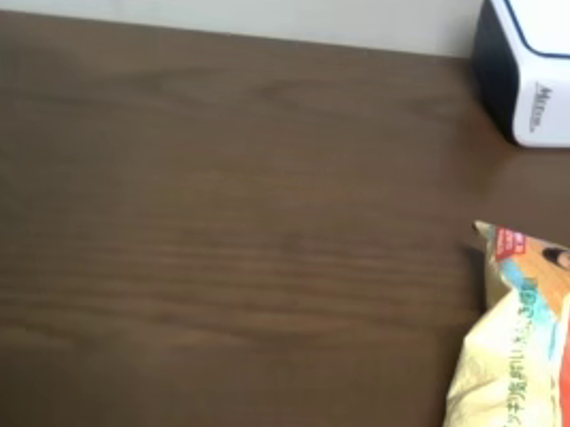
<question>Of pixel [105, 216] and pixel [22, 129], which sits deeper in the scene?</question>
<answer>Pixel [22, 129].</answer>
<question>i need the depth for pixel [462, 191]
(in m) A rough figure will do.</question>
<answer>Approximately 0.44 m.</answer>
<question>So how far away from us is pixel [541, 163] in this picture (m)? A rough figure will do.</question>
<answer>Approximately 0.47 m.</answer>
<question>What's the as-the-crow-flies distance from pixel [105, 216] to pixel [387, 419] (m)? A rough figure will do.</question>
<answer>Approximately 0.19 m.</answer>
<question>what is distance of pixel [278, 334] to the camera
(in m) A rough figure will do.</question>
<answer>Approximately 0.32 m.</answer>
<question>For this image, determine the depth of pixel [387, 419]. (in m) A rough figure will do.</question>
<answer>Approximately 0.29 m.</answer>
